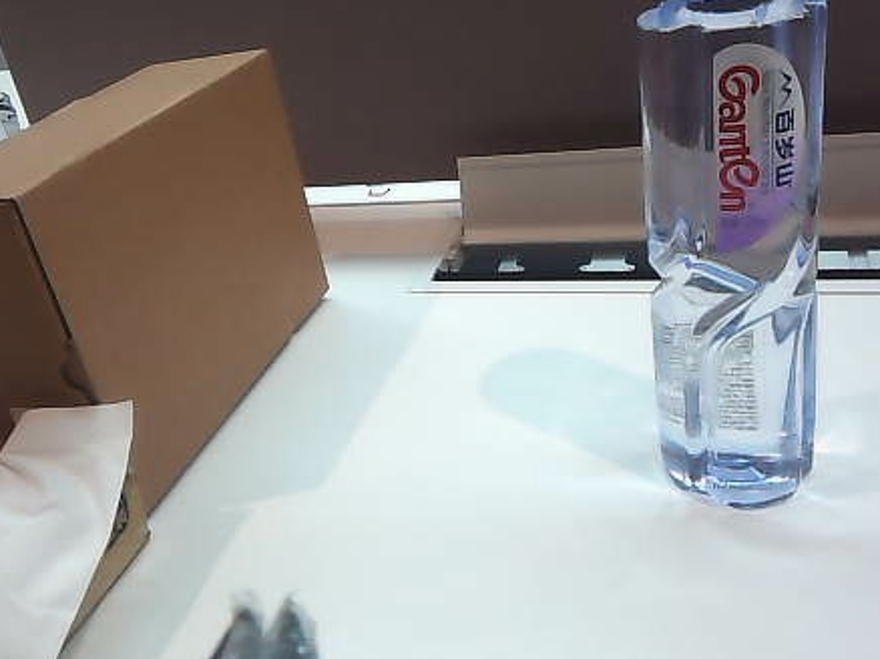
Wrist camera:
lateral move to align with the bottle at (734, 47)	12.7 cm right.
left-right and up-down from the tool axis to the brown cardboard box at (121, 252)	10.9 cm left; 13.7 cm down.
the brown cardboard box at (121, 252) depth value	42.9 cm.
